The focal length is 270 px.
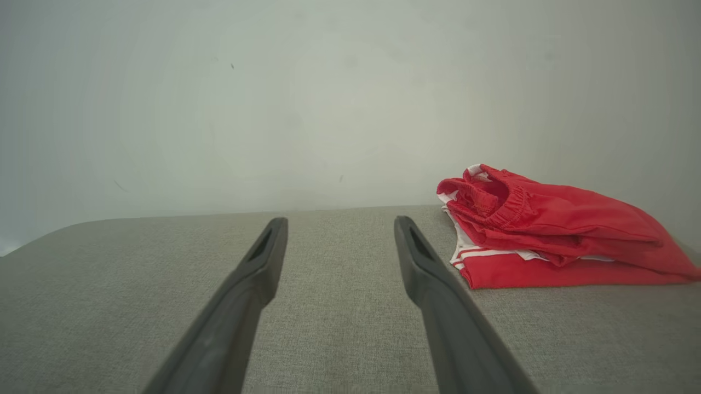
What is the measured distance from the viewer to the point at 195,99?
52.9cm

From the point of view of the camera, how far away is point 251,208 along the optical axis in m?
0.612

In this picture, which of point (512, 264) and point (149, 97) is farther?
point (149, 97)

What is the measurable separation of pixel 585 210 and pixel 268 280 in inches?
11.23

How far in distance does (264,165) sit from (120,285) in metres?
0.331

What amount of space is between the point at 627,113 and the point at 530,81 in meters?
0.179

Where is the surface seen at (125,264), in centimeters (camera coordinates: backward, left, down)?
(-32.9, 28.0, 8.5)

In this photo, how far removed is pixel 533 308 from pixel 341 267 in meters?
0.175

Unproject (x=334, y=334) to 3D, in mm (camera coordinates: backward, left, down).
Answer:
(-213, 12, 110)

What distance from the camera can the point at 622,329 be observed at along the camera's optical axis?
0.194m

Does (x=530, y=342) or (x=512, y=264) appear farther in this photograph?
(x=512, y=264)

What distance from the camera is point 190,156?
0.579 metres

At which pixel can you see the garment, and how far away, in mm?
(547, 276), 238 mm

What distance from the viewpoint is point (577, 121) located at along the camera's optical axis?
18.21 inches

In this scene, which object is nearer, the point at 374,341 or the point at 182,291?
the point at 374,341

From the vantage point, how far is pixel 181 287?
0.911ft

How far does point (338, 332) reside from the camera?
215 mm

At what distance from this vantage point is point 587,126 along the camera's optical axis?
0.463 meters
